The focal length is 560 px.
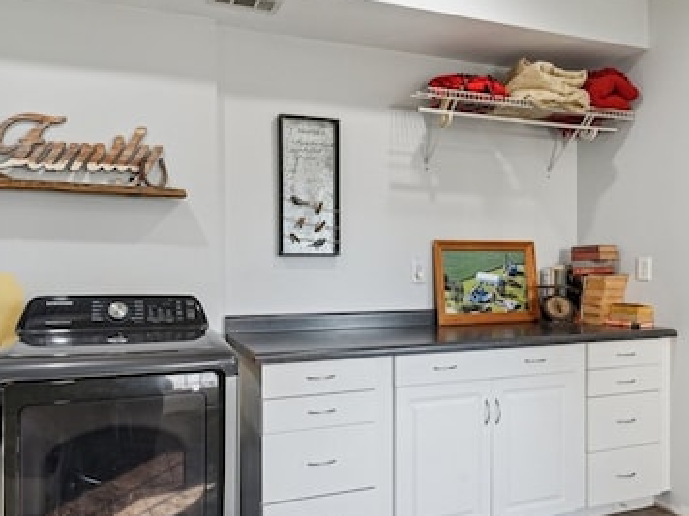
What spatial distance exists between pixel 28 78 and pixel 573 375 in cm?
261

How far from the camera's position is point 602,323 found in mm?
2882

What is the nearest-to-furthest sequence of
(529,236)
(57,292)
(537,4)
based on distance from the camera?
1. (57,292)
2. (537,4)
3. (529,236)

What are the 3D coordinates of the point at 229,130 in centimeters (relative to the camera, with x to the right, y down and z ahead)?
(-53, -58, 257)

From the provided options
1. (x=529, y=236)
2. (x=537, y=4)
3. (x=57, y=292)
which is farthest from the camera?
(x=529, y=236)

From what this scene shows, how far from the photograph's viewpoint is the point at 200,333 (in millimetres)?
2092

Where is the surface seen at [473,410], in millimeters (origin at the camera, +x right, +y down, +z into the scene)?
(531, 637, 2328)

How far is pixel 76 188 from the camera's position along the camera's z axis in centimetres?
217

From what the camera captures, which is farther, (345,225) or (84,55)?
(345,225)

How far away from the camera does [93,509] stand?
1.55 meters

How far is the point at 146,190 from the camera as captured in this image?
226cm

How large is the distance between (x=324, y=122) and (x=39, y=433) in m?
1.81

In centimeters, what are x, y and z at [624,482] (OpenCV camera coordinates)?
(130, 105, 262)

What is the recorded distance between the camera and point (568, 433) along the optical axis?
251 centimetres

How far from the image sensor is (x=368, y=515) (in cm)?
213

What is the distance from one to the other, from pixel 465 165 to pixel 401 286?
30.0 inches

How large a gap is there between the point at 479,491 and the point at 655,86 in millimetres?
2149

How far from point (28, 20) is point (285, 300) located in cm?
156

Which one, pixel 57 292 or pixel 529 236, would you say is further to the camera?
pixel 529 236

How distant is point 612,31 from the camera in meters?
2.81

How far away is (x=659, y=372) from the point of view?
2721mm

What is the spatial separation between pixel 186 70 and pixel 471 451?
6.61 feet
